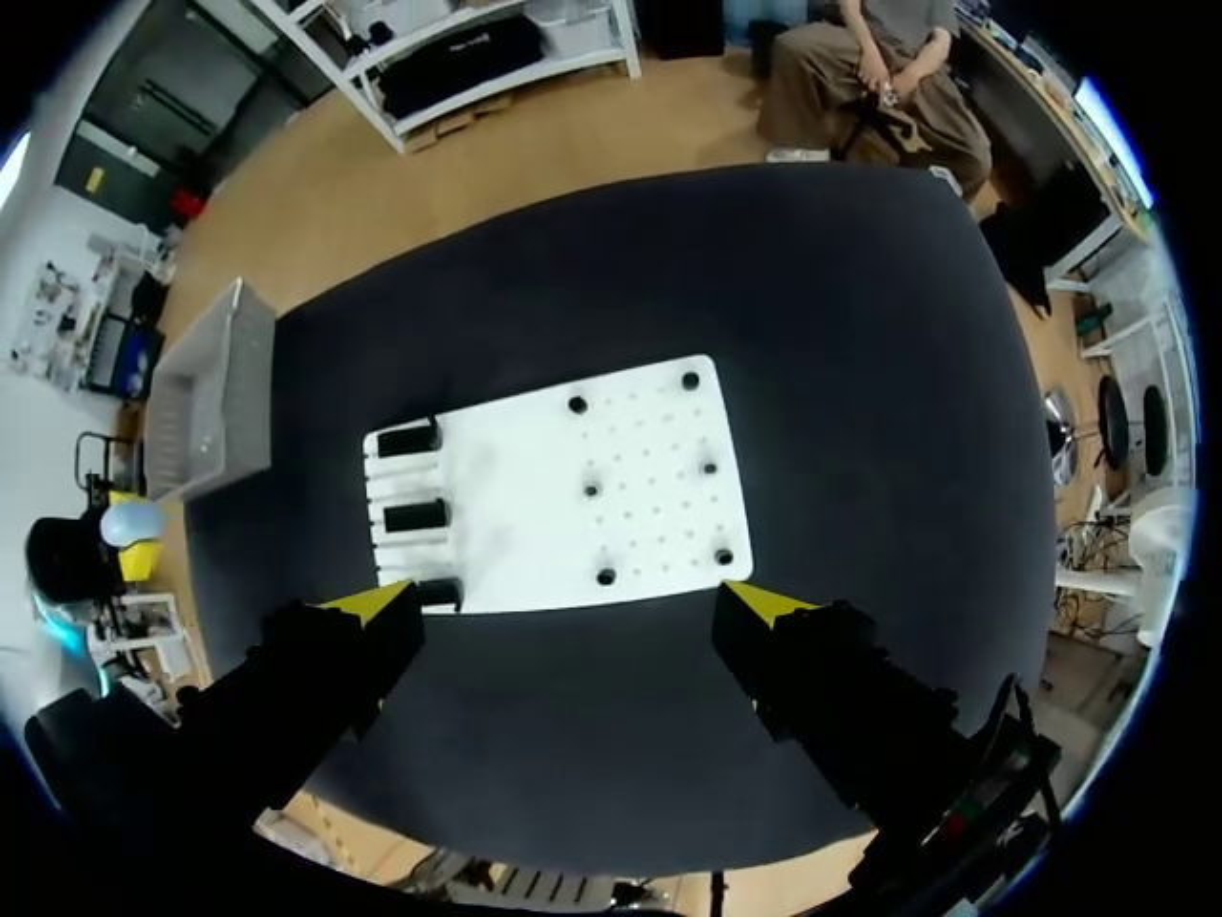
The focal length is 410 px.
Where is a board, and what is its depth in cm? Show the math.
Location: (516, 486)
Edges: (533, 393), (574, 607)
Size in pixels = √((574 − 533)² + (607 − 393)²) = 218 px
Real size ≈ 15.9 cm
Depth = focal length × real size ÷ size in pixels = 410 × 15.9 ÷ 218 = 29.9 cm
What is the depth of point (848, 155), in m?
0.862
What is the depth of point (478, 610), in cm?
28.7
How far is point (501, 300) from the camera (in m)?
0.321
